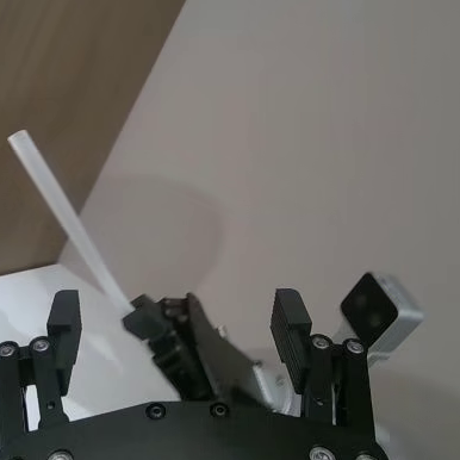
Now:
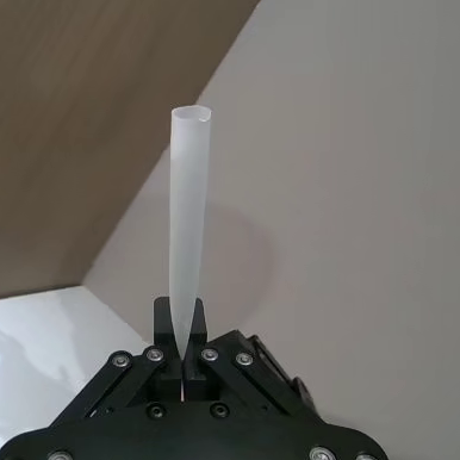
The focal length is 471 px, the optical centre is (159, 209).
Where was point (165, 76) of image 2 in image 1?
[107, 71]
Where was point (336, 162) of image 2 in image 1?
[265, 132]
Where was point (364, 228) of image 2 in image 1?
[292, 186]
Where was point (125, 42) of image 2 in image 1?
[65, 46]
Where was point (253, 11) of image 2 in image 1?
[183, 3]
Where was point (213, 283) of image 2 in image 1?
[172, 248]
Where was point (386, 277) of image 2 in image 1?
[314, 226]
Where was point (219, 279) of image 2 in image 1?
[176, 244]
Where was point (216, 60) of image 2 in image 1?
[155, 50]
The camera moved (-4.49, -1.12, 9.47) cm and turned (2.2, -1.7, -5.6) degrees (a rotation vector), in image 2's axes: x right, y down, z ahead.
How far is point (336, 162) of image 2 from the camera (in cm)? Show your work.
Match in image 1: (265, 132)
Lens distortion: small
Without the rotation = (265, 132) rotated by (-2.2, 1.7, 5.6) degrees = (285, 161)
Parallax in x = 285 - 336 = -51 px
Pixels from centre = 285 - 159 = 126 px
Depth = (focal length * move right - pixels from centre * move ahead) / parallax = (471 * (-4.49) - 126 * 9.47) / (-51) = (-2114.79 - 1193.22) / (-51) = -3308.01 / (-51) = 64.9 cm
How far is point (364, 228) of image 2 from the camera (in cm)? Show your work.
Match in image 1: (292, 186)
Lens distortion: small
Without the rotation = (292, 186) rotated by (-2.2, 1.7, 5.6) degrees = (308, 218)
Parallax in x = 308 - 364 = -56 px
Pixels from centre = 308 - 159 = 149 px
Depth = (focal length * move right - pixels from centre * move ahead) / parallax = (471 * (-4.49) - 149 * 9.47) / (-56) = (-2114.79 - 1411.03) / (-56) = -3525.82 / (-56) = 63.0 cm
